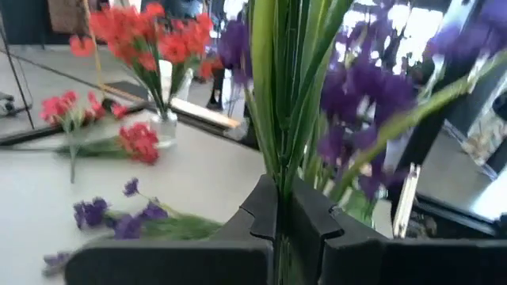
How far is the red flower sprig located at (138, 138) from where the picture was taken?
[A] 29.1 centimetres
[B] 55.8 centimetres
[B]
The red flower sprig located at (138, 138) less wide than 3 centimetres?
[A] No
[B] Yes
[A]
